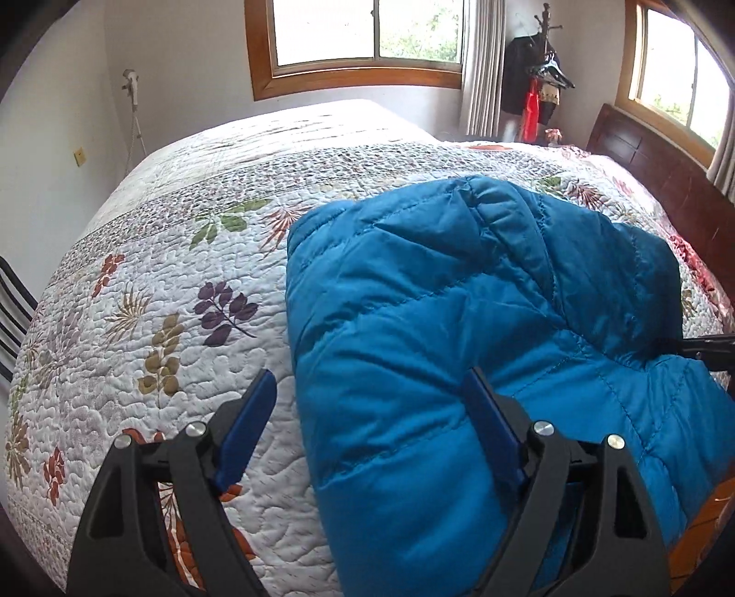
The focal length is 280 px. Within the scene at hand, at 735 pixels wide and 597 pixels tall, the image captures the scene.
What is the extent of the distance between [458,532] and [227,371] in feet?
0.69

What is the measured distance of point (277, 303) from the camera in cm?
25.8

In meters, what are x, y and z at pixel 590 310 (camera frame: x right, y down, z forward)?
(0.126, 0.005, 0.124)

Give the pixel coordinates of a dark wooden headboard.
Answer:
(643, 155)

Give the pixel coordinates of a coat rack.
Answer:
(542,82)

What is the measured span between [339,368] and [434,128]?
2.23 metres

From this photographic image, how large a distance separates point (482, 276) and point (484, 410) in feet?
0.26

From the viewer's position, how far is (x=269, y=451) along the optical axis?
0.17 meters

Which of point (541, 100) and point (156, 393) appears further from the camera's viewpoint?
point (541, 100)

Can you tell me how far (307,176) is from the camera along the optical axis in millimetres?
432

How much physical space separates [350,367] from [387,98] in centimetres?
204.9

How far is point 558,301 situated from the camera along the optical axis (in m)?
0.13

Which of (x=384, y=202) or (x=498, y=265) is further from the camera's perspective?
(x=384, y=202)

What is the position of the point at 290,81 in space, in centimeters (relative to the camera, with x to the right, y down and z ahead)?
(-49.8, -140.2, 134.1)

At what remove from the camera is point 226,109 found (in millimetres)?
1314

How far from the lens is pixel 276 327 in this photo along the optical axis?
0.788 ft

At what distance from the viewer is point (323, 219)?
0.669 ft

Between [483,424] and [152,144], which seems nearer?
[483,424]

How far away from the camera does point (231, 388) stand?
20.3 cm

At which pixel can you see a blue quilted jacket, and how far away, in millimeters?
[437, 321], 132 millimeters
